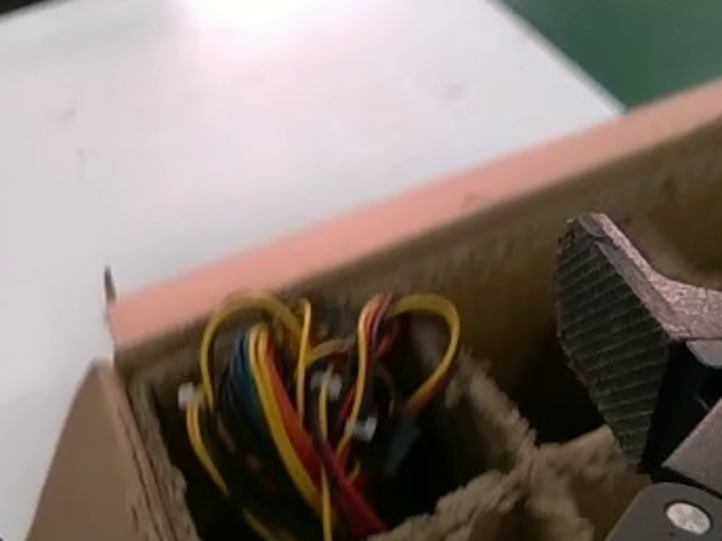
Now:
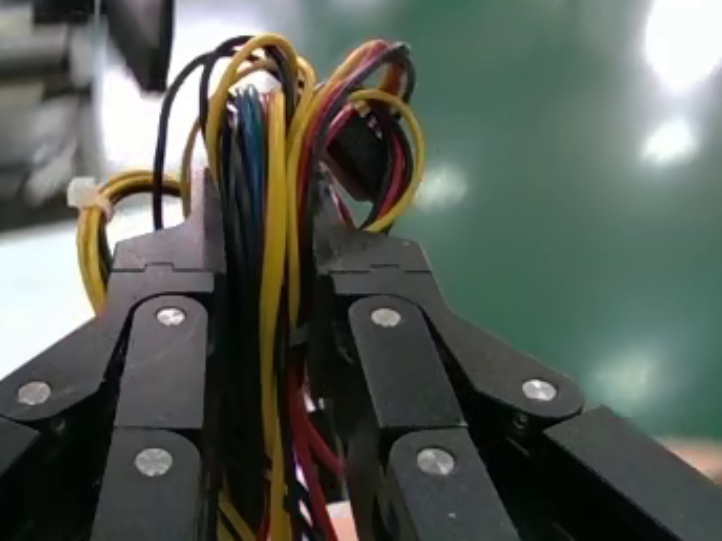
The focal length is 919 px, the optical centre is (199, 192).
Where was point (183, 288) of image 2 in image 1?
moved
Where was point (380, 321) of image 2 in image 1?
on the gripper
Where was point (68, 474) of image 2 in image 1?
on the gripper
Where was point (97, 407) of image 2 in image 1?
on the gripper
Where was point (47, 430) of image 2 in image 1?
on the gripper
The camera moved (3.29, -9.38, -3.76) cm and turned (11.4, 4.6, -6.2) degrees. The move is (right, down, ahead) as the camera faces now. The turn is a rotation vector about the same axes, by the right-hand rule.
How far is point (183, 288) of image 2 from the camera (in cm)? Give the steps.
Match in image 1: it moved, so can't triangulate
Depth ≈ 12.3 cm
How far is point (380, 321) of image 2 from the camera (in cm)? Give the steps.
Match in image 1: it moves with the camera, so can't triangulate
Depth ≈ 11.3 cm
